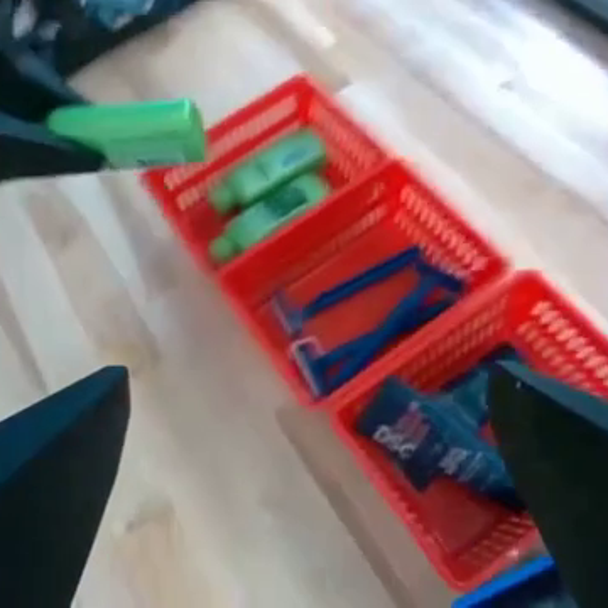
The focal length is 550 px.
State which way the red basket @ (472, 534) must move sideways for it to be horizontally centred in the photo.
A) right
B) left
B
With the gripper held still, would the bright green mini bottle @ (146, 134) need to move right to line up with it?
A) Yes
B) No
A
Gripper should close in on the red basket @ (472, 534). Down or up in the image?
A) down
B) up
A
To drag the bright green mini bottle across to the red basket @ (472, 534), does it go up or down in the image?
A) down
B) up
A
